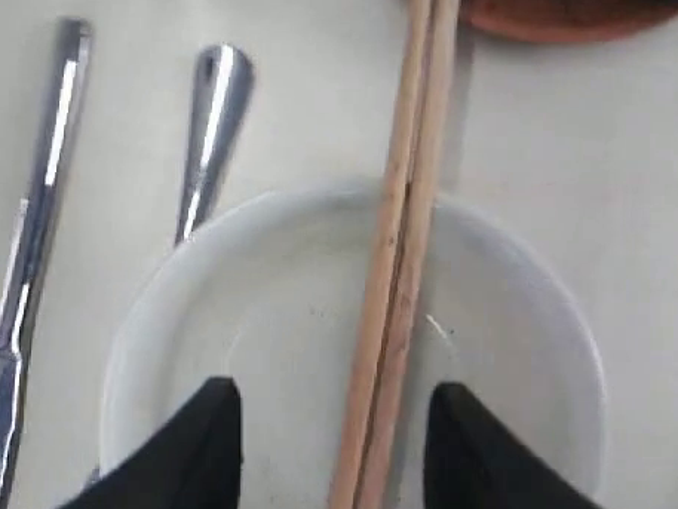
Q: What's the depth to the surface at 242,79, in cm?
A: 23.9 cm
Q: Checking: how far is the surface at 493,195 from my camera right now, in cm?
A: 24.0 cm
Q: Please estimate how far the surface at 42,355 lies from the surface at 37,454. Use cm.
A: 3.3 cm
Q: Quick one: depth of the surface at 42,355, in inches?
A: 9.5 in
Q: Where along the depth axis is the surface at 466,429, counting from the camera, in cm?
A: 9.9 cm
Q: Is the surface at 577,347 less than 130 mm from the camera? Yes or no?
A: no
